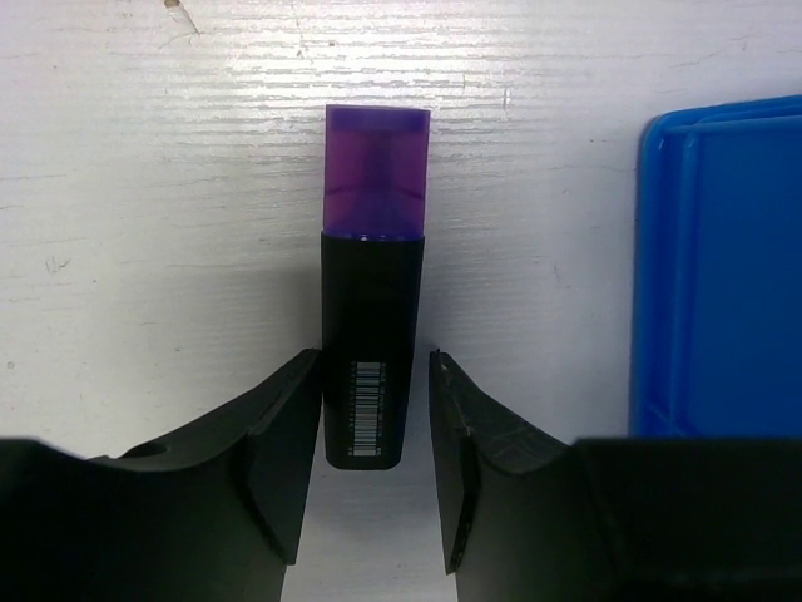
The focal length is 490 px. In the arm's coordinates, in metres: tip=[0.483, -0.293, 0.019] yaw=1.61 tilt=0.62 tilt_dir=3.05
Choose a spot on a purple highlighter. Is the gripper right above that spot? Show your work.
Purple highlighter: pixel (374, 289)
Going straight down, the gripper lands at: (373, 361)
Gap right in the picture ≈ 0.000 m
Gap up in the picture ≈ 0.026 m
Picture right, in the arm's axes = (cos(yaw), sin(yaw)) = (cos(1.61), sin(1.61)) = (-0.039, 0.999)
Picture up, in the arm's axes = (-sin(yaw), cos(yaw)) = (-0.999, -0.039)
Move = gap right × picture right + gap up × picture up = 0.000 × (-0.039, 0.999) + 0.026 × (-0.999, -0.039) = (-0.026, -0.001) m
Goal = tip + move = (0.483, -0.293) + (-0.026, -0.001) = (0.457, -0.294) m
Distance to move = √((-0.026)² + (-0.001)²) = 0.026 m
Lined up (within 0.02 m)? 0.026 ≥ 0.02, so no
